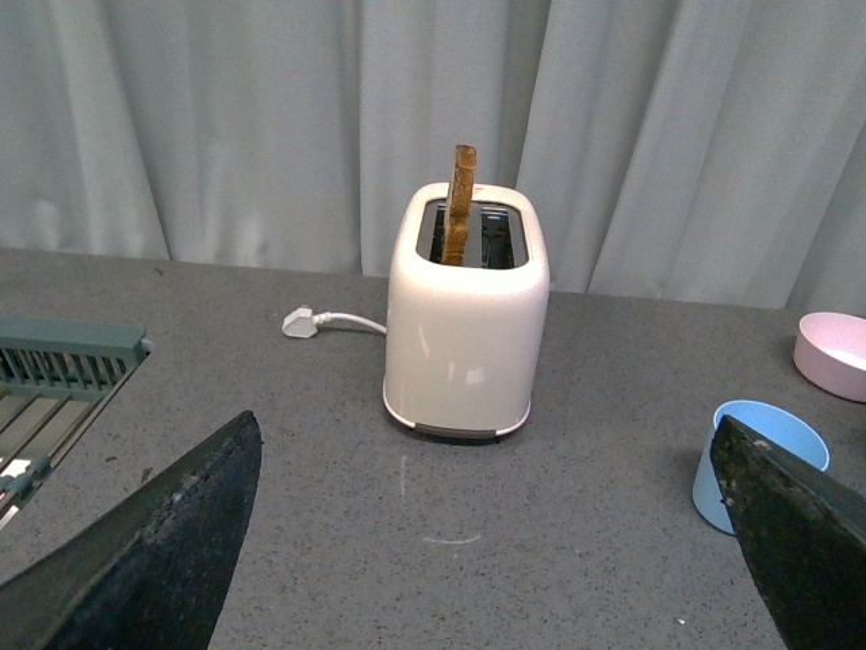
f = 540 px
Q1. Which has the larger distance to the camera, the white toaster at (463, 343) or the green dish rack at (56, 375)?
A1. the green dish rack

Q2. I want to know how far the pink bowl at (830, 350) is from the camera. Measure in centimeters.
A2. 63.0cm

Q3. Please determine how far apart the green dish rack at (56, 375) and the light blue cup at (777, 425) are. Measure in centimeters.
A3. 71.4cm

